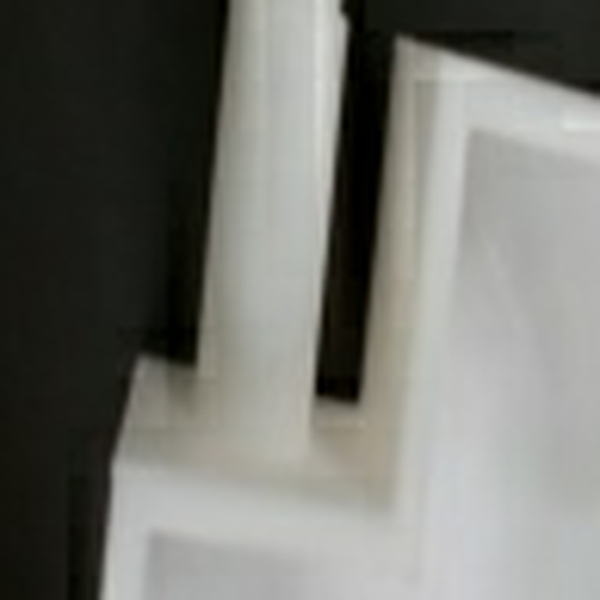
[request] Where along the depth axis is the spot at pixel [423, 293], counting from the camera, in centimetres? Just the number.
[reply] 10.8
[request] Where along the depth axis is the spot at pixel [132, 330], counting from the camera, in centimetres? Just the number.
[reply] 13.6
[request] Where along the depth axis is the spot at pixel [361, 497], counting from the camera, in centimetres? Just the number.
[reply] 11.2
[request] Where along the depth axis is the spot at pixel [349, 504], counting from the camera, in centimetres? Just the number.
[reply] 11.0
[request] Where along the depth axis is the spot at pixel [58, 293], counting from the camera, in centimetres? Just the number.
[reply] 13.5
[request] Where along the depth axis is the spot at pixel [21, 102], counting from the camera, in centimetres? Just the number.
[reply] 13.2
